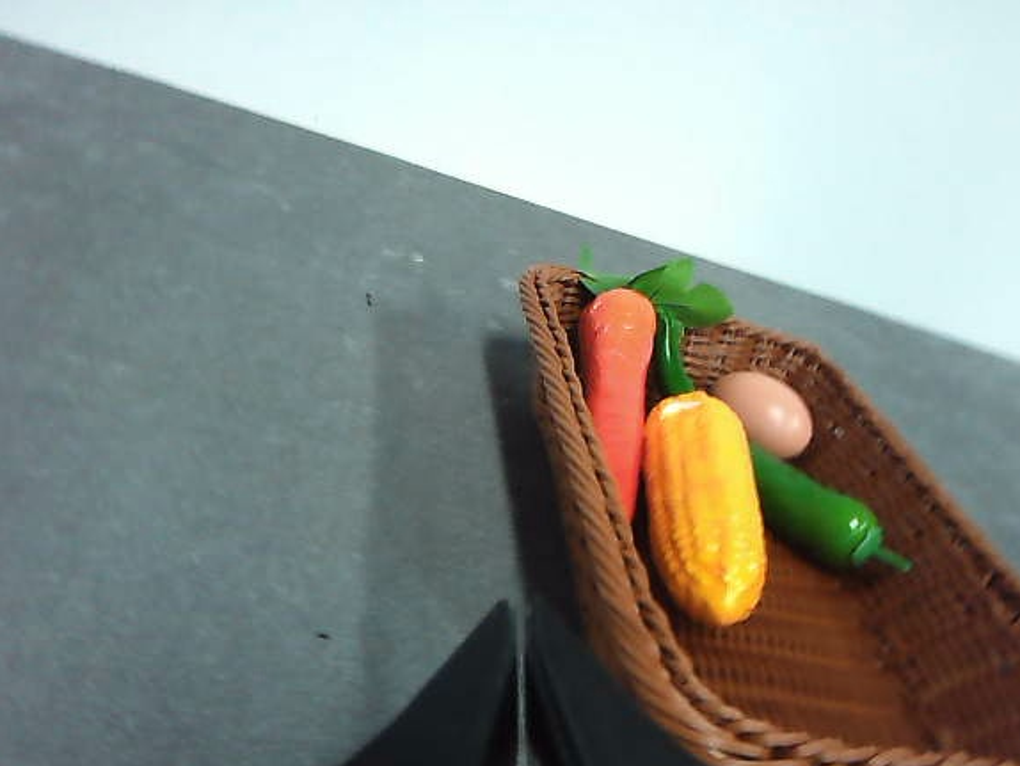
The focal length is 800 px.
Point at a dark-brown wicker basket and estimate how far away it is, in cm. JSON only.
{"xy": [864, 685], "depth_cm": 32.5}
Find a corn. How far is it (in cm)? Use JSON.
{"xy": [704, 507], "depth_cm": 30.6}
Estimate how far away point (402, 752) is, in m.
0.080
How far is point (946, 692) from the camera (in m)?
0.317
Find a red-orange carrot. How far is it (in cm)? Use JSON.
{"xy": [615, 383], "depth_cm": 37.2}
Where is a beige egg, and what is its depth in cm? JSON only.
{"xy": [765, 413], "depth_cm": 42.8}
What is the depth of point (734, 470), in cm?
32.7
